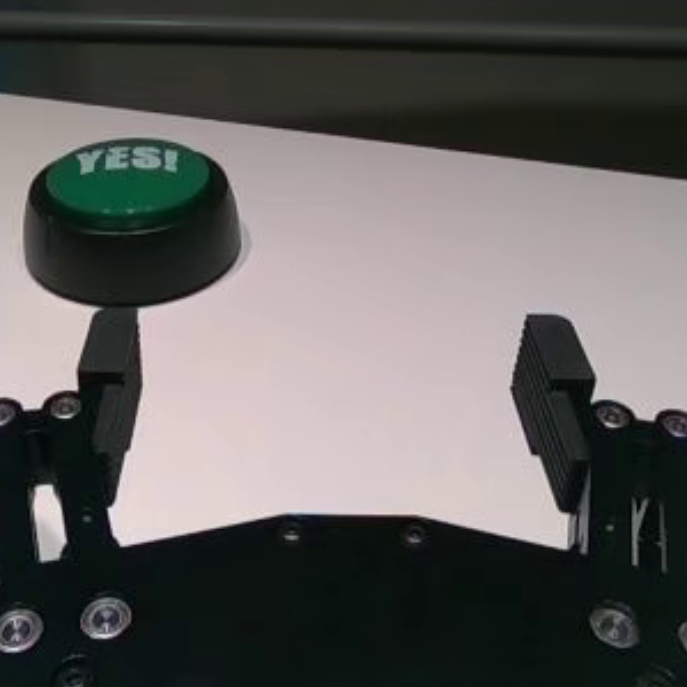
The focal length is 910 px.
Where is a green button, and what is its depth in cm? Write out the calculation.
Pixel: (122, 182)
Edge pixels: (47, 182), (207, 182)
Size in the image = 207 - 47 = 160 px
True size: about 6.3 cm
Distance = focal length * true size / size in the image = 910 * 6.3 / 160 = 35.8 cm
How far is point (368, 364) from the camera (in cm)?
32.0
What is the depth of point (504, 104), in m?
0.92
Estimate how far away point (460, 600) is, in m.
0.11
